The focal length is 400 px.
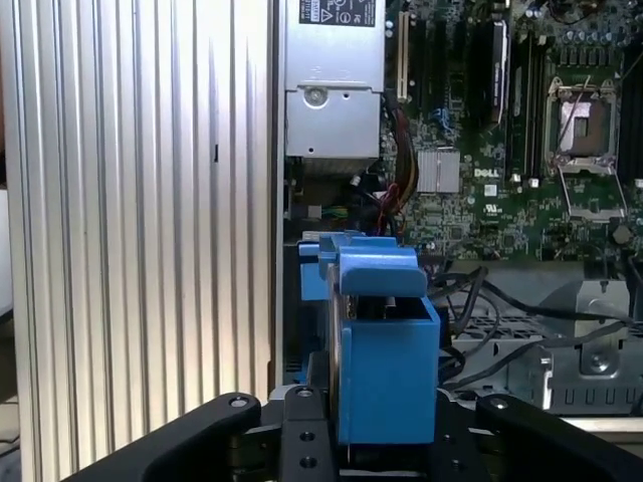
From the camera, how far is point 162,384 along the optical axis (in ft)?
1.40

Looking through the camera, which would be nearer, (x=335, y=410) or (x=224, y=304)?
(x=335, y=410)

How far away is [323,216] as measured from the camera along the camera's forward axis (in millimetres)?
341

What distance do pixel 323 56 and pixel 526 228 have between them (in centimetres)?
29.4

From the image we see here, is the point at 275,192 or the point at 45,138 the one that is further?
the point at 45,138

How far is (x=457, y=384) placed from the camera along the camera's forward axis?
0.34 m

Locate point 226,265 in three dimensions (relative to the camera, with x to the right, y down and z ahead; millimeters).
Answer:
(-100, 20, 424)

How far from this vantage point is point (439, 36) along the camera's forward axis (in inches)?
15.87

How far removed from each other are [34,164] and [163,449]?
0.43 metres

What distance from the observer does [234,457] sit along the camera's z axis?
0.10 metres

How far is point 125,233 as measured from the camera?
0.41 meters

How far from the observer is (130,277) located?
1.364 feet

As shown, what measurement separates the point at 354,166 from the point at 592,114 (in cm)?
29.5

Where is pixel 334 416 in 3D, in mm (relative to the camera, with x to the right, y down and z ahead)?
(3, 43, 99)

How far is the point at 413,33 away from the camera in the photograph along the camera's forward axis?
40.0 centimetres

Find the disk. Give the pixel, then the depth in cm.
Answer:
(386, 372), 8.9 cm

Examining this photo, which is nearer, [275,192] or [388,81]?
[275,192]

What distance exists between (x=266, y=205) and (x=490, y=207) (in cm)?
23.7
